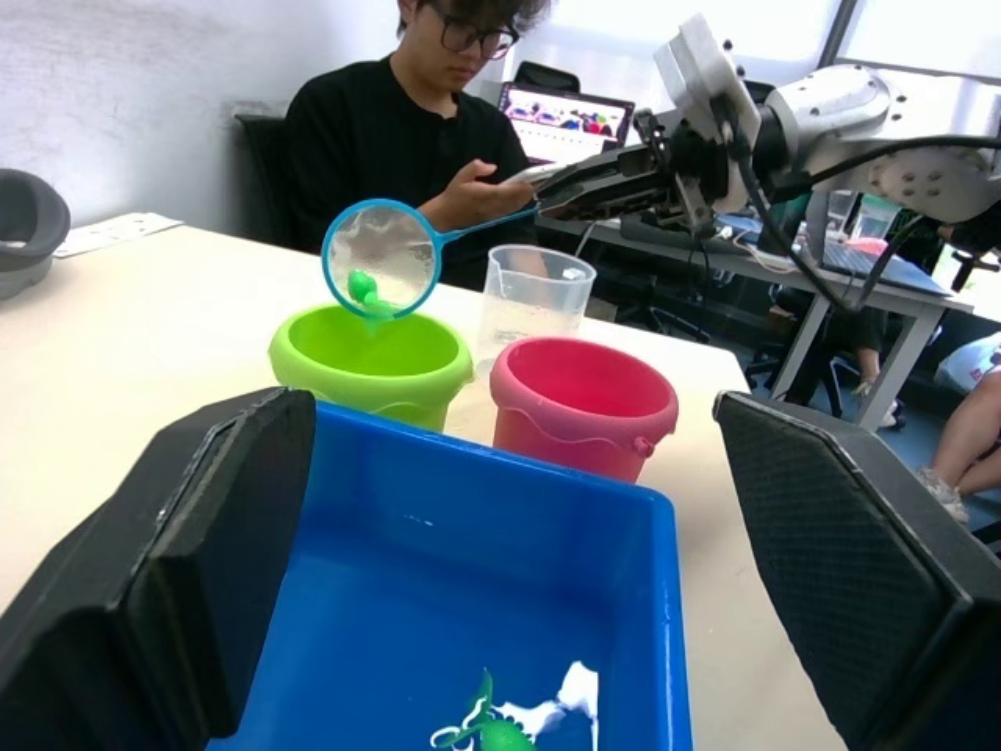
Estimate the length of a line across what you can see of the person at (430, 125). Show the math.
True size: about 40.3 cm
Edges: (283, 125), (512, 125)
Size in pixels = 512 - 283 = 229 px
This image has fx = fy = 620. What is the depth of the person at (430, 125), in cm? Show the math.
Depth = focal length * true size / size in pixels = 620 * 40.3 / 229 = 109.1 cm
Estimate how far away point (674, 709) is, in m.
0.190
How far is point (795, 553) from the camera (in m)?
0.074
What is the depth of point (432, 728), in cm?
23.2
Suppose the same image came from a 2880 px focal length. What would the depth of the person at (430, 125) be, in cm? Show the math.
Depth = focal length * true size / size in pixels = 2880 * 40.3 / 229 = 506.8 cm
